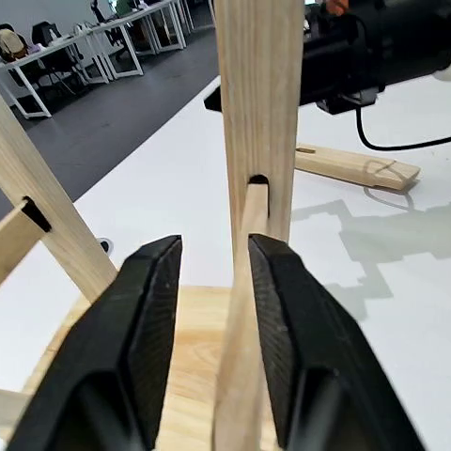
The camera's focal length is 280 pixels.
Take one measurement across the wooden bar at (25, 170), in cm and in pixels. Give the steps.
Actual span ≈ 3.3 cm
Edges: (1, 187), (43, 160)
Span in the image = sqrt((43 - 1)^2 + (187 - 160)^2) = 50 px
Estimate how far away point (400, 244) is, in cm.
27.8
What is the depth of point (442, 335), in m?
0.209
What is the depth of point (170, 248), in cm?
8.5
